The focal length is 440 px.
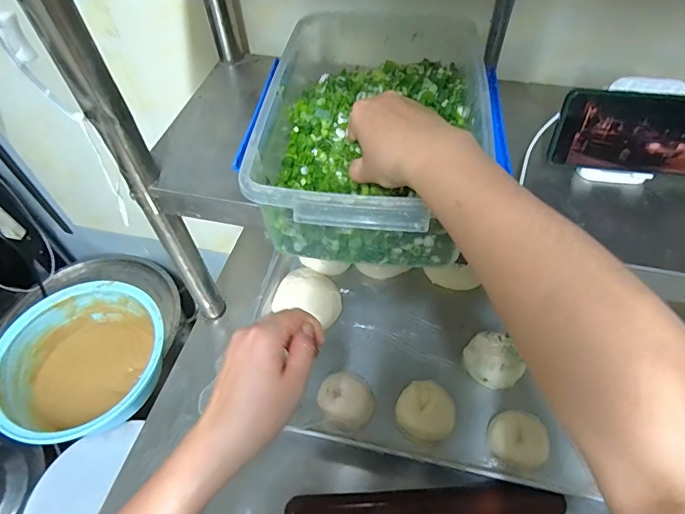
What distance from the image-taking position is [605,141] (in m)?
0.44

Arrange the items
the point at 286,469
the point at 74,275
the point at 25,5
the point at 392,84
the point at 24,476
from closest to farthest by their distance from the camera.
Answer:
1. the point at 25,5
2. the point at 392,84
3. the point at 286,469
4. the point at 24,476
5. the point at 74,275

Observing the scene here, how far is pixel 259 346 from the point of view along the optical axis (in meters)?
0.32

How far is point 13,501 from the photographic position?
992 mm

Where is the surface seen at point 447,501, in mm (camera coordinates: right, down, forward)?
(127, 296, 533)

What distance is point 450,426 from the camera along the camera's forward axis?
58.5 cm

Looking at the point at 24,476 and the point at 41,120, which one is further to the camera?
the point at 24,476

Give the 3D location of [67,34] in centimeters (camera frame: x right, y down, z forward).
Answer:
(-21.6, -17.4, 34.5)

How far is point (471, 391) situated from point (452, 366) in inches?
1.77

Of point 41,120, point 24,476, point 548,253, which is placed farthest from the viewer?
point 24,476

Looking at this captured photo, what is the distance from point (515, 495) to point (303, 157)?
1.493 feet

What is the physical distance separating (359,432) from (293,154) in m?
0.39

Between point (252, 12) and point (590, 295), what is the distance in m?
0.59

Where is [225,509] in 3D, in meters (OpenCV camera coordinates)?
(-0.146, 0.314, 0.549)

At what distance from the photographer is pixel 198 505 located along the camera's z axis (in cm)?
29.9

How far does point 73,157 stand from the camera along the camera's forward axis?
1017 mm

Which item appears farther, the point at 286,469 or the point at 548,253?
the point at 286,469

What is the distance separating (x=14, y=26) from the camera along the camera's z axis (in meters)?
0.35

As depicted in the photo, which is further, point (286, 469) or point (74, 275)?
point (74, 275)

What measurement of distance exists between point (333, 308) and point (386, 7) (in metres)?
0.43

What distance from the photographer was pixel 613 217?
440mm

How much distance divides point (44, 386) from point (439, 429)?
1.02 meters

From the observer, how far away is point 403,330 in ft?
2.29
